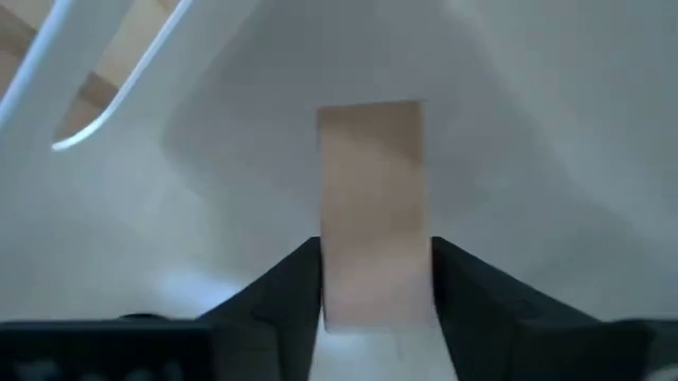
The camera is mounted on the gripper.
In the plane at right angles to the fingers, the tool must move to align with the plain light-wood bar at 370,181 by 0.2in to the left and 1.1in up.
